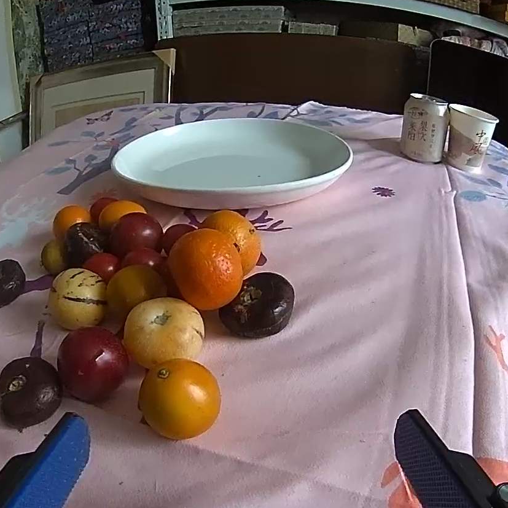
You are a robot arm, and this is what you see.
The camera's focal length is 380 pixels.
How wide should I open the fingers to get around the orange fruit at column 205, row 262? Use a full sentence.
The estimated width of the orange fruit at column 205, row 262 is 1.5 inches.
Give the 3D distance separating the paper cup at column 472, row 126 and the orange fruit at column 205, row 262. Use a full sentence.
The Euclidean distance from the paper cup at column 472, row 126 to the orange fruit at column 205, row 262 measures 16.5 inches.
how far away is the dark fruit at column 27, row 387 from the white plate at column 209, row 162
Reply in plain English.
Straight-line distance, the white plate at column 209, row 162 to the dark fruit at column 27, row 387: 13.0 inches.
